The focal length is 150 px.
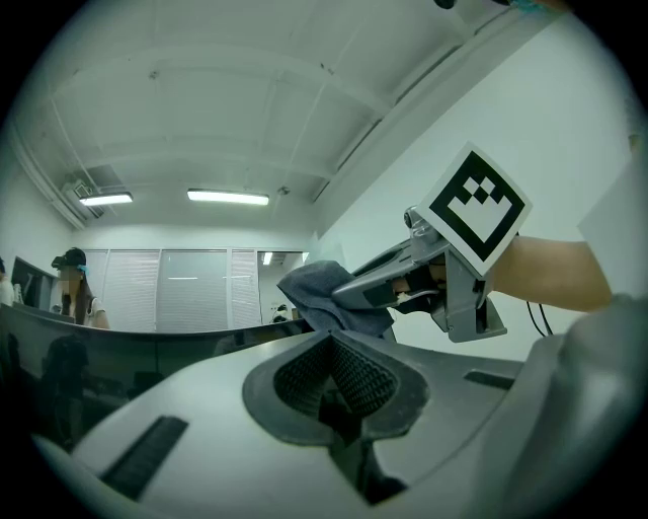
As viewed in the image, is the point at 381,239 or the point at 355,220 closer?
the point at 381,239

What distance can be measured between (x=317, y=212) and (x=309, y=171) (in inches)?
43.21

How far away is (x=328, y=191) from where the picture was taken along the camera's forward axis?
3114 millimetres

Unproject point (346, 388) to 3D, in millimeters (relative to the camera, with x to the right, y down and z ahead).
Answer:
(13, 86, 80)

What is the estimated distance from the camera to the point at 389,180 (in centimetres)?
157.4

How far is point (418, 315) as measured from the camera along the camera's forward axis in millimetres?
1261

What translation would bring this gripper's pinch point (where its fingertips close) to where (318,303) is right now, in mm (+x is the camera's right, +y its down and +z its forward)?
(-18, 0, 54)

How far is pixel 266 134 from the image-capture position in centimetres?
186.7

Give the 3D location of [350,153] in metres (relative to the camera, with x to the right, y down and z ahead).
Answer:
(0.416, -1.795, 2.378)

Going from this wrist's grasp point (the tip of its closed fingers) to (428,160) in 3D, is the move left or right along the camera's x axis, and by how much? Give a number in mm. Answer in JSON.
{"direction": "right", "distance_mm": 952}

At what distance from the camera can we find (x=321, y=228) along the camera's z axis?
330.1cm

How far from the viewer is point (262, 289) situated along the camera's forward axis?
5.354 metres

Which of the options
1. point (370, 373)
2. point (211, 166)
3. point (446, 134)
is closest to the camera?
point (370, 373)

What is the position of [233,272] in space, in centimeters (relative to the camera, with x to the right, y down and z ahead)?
(-156.1, 27.8, 230.0)

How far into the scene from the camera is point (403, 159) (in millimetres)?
1390

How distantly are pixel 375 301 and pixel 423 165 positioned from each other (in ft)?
5.446

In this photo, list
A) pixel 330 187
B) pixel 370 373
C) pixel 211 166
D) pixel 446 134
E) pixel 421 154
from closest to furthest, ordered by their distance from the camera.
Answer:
pixel 370 373, pixel 446 134, pixel 421 154, pixel 211 166, pixel 330 187

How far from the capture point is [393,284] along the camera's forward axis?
0.395 feet

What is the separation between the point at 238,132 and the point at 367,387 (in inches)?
111.18

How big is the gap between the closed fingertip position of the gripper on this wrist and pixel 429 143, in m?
1.802

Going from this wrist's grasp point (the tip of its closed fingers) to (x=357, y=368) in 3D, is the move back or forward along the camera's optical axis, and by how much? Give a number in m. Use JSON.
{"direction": "back", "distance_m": 0.034}

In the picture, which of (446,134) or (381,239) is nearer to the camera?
(446,134)

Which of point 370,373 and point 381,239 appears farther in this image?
point 381,239

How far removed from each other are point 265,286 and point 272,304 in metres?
0.735

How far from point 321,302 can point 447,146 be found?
1.683 metres

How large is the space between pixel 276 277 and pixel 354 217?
458.8 centimetres

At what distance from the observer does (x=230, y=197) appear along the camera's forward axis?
1897 mm
